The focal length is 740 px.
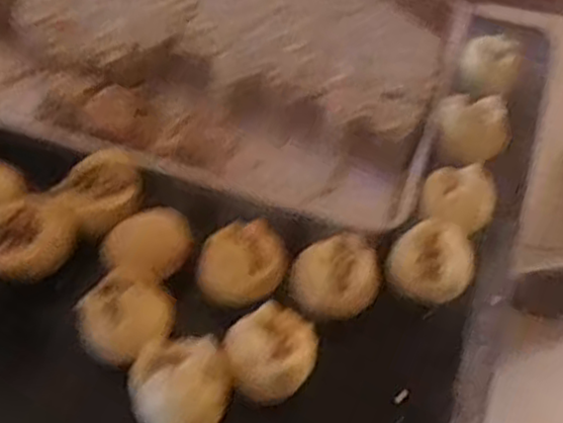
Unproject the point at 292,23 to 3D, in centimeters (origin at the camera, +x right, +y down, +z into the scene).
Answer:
(1.4, -22.9, 90.2)

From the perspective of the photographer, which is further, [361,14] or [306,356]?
[361,14]

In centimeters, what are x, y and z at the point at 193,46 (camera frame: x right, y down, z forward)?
(-10.2, -19.1, 85.3)

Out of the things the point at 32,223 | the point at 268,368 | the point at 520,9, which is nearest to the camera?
the point at 268,368

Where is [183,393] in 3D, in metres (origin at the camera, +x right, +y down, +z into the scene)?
(-0.079, 0.146, 0.594)

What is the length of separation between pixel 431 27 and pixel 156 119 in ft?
1.216

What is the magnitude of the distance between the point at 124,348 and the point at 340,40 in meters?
0.460

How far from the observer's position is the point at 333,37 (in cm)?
88.8

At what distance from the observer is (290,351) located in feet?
2.037

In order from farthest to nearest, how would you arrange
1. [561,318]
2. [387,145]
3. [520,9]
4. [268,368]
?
[561,318]
[520,9]
[387,145]
[268,368]

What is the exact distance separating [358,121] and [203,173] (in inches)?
6.84

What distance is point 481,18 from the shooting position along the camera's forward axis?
3.358ft

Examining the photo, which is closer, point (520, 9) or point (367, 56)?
point (367, 56)

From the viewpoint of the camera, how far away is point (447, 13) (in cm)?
94.2

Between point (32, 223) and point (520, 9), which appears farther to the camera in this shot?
point (520, 9)

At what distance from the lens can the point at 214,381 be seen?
0.600m

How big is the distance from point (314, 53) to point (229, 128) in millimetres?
131

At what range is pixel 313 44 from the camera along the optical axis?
0.874 metres

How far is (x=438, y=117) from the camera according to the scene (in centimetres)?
81.7

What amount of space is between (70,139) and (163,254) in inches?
7.42

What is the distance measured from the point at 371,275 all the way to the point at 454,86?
0.945 feet

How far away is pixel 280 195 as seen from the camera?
0.787m

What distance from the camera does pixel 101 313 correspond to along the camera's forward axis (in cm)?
63.6
